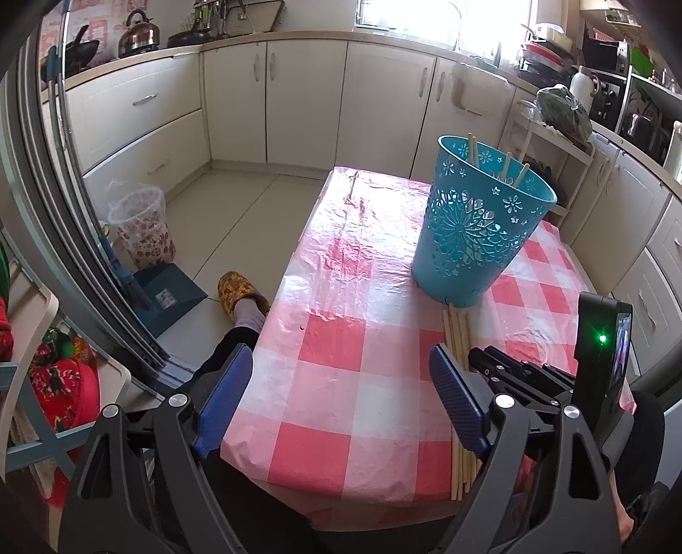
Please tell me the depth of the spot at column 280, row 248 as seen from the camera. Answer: 38.1 in
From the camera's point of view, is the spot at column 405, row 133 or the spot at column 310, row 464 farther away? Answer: the spot at column 405, row 133
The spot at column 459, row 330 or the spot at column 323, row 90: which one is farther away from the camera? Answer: the spot at column 323, row 90
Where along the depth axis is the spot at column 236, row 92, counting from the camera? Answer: 38.9 in
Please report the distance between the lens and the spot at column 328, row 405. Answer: 7.6 in
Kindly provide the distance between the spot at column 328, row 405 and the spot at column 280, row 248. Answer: 32.7 in
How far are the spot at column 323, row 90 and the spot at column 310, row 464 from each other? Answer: 49.3 in
